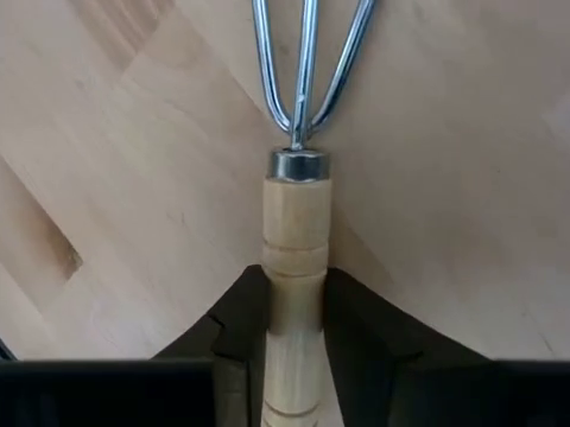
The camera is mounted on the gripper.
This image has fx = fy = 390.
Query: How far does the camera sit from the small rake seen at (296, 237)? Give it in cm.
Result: about 9.4 cm
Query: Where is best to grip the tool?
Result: By its wooden handle
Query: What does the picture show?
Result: A black gripper is around the wooden handle of a metal-pronged tool, above a pale wooden surface.
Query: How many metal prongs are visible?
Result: Three prongs
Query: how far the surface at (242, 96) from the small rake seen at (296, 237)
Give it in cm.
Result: about 4.0 cm
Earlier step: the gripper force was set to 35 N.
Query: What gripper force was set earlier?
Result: The gripper force was set to 35 N.
